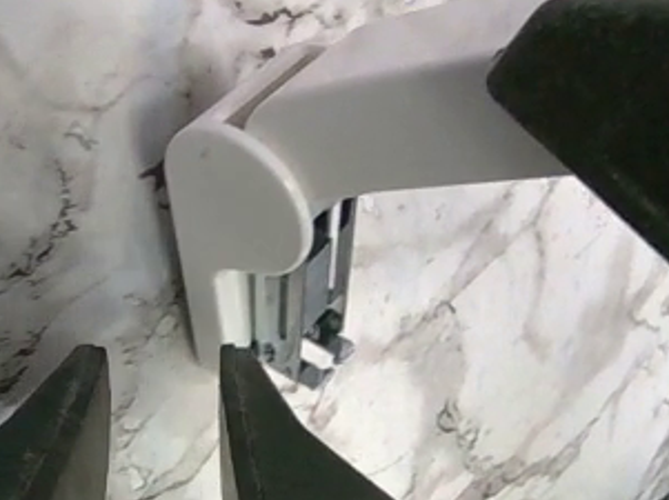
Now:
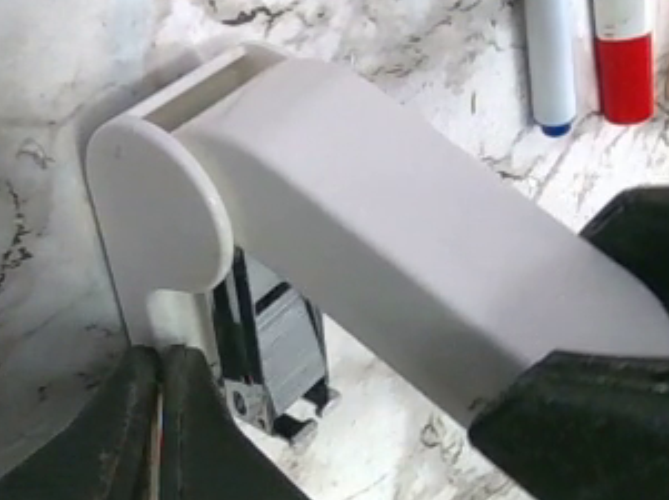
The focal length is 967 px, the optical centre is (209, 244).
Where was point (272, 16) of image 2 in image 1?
[292, 18]
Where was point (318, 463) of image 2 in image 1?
[340, 434]
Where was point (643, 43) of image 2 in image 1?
hidden
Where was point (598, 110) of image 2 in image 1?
hidden
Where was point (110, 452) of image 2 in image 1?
on the gripper
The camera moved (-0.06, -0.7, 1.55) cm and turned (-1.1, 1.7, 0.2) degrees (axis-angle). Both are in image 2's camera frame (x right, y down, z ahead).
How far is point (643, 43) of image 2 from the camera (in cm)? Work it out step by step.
Match in image 1: hidden, so can't triangulate
Depth: about 24.1 cm
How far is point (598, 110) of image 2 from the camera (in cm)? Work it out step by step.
Match in image 1: hidden, so can't triangulate
Depth: about 26.2 cm
